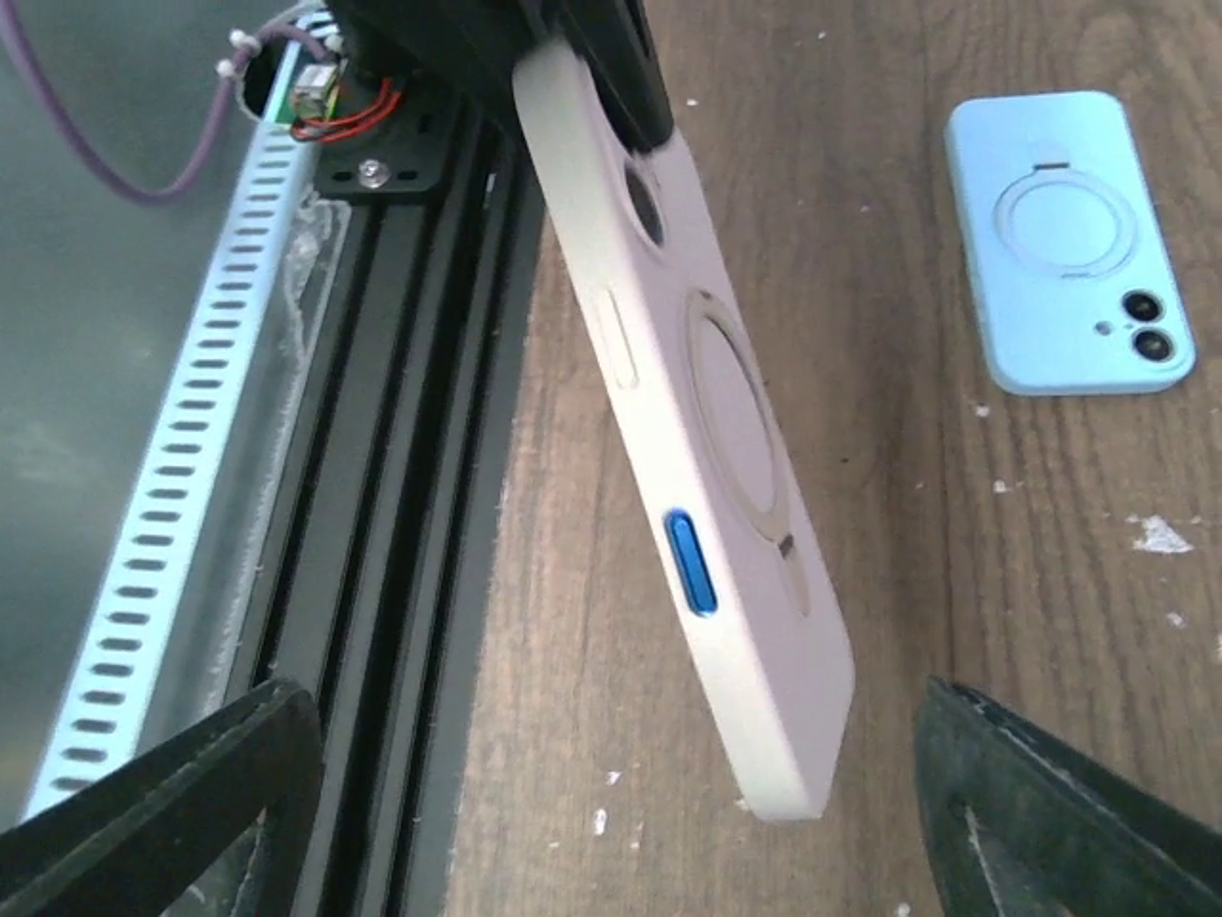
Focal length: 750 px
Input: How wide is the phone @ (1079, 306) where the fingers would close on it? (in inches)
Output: 3.2
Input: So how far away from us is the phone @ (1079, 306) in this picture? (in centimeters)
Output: 30.4
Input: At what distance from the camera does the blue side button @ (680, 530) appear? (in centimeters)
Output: 13.0
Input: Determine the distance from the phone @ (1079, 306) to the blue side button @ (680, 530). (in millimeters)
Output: 263
